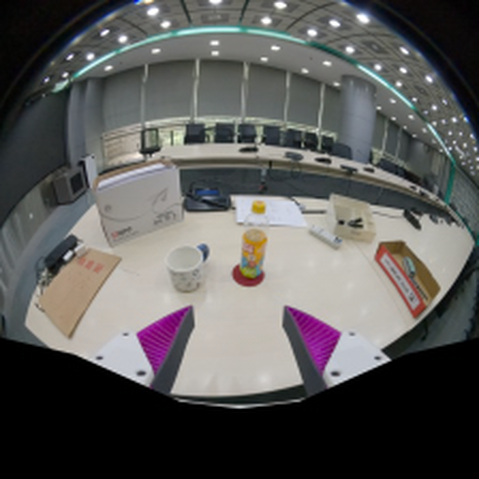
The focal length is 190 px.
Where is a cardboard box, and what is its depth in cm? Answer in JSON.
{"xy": [137, 199], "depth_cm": 55.1}
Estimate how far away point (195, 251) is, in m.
0.48
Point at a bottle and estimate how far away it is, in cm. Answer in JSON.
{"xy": [255, 236], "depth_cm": 42.2}
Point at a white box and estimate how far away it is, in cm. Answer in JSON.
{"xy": [341, 208], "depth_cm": 71.4}
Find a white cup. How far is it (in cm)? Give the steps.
Location: (187, 281)
Endpoints: (169, 274), (204, 262)
Size in pixels = sqrt((204 - 169)^2 + (274 - 262)^2) = 37 px
Physical size: about 8.8 cm
Distance = focal length * physical size / size in pixels = 190 * 8.8 / 37 = 45.2 cm
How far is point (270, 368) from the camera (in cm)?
30.7
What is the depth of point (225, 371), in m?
0.30
